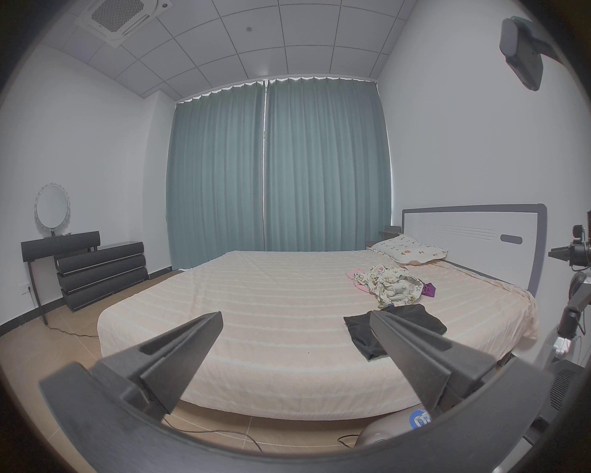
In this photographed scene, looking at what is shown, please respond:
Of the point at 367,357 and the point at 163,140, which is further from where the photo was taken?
the point at 163,140

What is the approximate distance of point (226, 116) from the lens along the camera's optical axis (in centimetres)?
189.0

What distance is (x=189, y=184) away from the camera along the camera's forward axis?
2.036 meters

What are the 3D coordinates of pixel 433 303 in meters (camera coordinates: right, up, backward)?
(0.602, -0.288, -0.527)

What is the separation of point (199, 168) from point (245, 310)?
7.395ft

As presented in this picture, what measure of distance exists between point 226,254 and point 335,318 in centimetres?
135.1

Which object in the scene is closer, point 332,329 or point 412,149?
point 332,329

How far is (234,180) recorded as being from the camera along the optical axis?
1.999 m

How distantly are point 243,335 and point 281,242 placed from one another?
1.645m

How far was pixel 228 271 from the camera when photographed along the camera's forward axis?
3.380ft

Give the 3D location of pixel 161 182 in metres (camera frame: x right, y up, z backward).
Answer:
(-2.074, 0.849, -1.962)

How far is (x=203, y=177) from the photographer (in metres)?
2.014

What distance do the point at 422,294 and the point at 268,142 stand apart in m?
2.225

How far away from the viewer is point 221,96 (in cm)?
184.6

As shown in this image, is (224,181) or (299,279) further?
(224,181)

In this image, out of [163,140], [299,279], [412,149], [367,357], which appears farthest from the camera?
[163,140]

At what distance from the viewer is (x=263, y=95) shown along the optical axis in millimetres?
1823

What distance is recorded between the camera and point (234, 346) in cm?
38.7

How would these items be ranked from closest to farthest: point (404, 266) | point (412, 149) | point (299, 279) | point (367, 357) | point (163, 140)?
1. point (367, 357)
2. point (299, 279)
3. point (404, 266)
4. point (412, 149)
5. point (163, 140)

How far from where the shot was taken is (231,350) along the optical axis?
36.9 centimetres

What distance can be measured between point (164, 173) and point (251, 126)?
156.0 centimetres

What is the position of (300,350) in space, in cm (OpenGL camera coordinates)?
(1.5, -31.2, -38.3)

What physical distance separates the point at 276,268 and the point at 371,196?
159.5 centimetres
